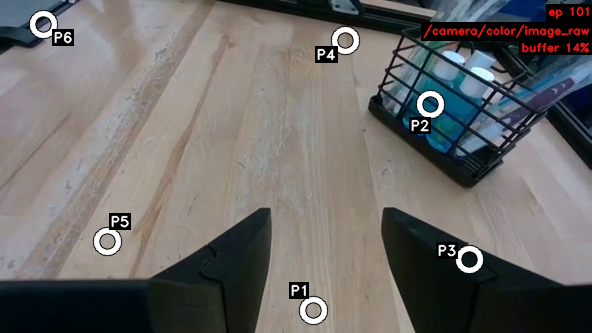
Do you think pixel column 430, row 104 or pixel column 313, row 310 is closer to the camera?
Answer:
pixel column 313, row 310
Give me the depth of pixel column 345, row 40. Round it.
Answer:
51cm
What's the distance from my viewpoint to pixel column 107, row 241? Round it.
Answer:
22cm
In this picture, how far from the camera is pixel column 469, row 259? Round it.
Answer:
7cm
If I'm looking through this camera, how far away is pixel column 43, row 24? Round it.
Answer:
39cm
